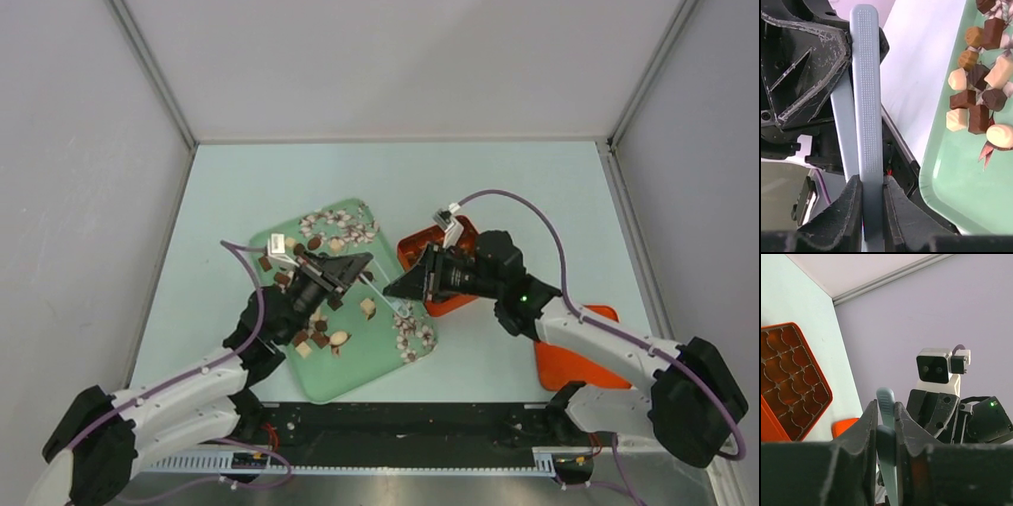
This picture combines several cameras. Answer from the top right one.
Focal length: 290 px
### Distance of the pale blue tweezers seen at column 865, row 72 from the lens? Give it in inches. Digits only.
4.9

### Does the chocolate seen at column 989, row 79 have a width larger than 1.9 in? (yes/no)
no

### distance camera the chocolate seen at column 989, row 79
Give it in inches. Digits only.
13.4

